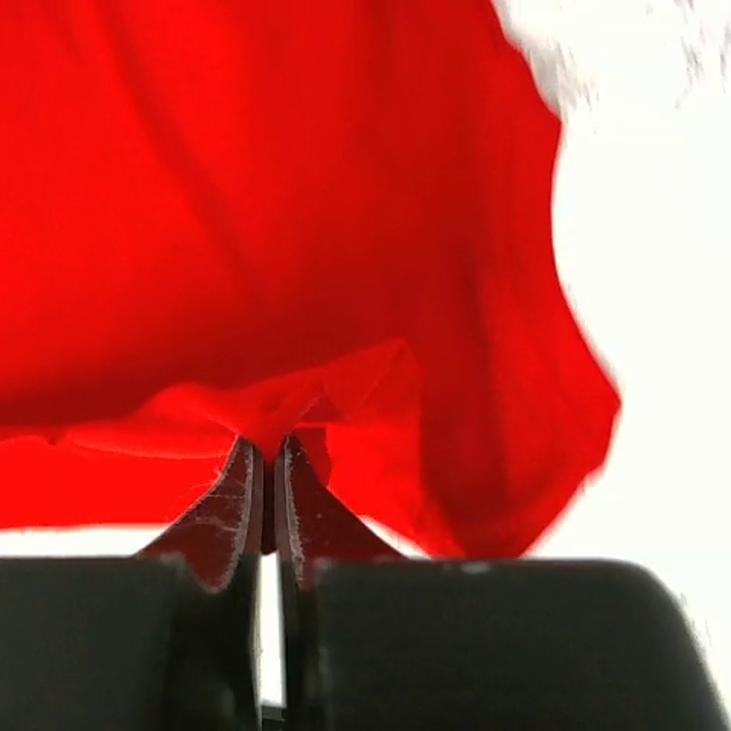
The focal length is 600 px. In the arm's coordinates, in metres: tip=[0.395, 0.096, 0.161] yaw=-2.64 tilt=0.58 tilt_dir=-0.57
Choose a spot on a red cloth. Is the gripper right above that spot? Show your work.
Red cloth: pixel (110, 236)
Spot straight below the gripper: (369, 299)
Gap right in the image ≈ -0.131 m
Gap up in the image ≈ 0.027 m
Image right, in the arm's axes = (cos(yaw), sin(yaw)) = (cos(-2.64), sin(-2.64)) = (-0.877, -0.481)
Image up, in the arm's axes = (-sin(yaw), cos(yaw)) = (0.481, -0.877)
Move = gap right · image right + gap up · image up = -0.131 · (-0.877, -0.481) + 0.027 · (0.481, -0.877) = (0.128, 0.039) m
New position = tip + move = (0.395, 0.096) + (0.128, 0.039) = (0.523, 0.135) m
Length of the move = √(0.128² + 0.039²) = 0.134 m
Lined up (within 0.02 m)? 0.134 ≥ 0.02, so no
